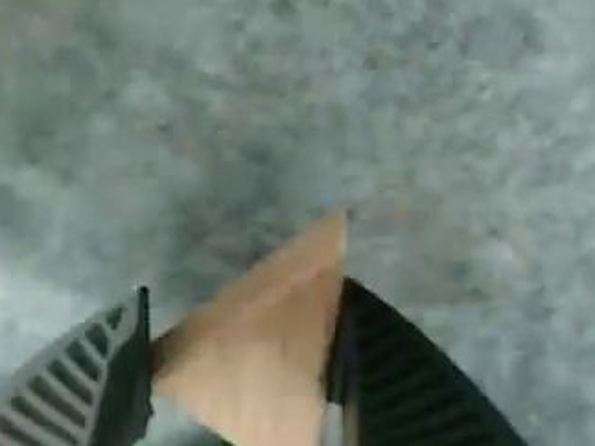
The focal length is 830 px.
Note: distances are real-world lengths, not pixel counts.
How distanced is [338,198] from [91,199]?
3.5 cm

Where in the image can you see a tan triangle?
(256, 375)

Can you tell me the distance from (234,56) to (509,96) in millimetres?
38

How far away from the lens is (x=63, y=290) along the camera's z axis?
0.123m

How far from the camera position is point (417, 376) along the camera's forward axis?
0.106 meters

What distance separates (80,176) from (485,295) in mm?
66

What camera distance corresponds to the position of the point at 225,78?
4.26 inches

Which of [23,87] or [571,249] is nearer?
[23,87]

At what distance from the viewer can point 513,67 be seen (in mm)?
114

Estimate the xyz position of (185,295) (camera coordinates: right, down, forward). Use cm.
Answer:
(-1.7, 1.1, 12.7)

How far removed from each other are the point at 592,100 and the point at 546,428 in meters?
0.065

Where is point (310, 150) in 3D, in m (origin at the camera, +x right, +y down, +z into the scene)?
(0.002, -0.010, 0.116)

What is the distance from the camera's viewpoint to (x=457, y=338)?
139mm

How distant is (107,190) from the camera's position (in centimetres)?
11.5

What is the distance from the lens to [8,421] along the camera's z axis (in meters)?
0.095

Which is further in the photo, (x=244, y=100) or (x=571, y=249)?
(x=571, y=249)

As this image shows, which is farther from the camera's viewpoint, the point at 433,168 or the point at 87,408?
the point at 433,168

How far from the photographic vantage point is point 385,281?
5.14 inches
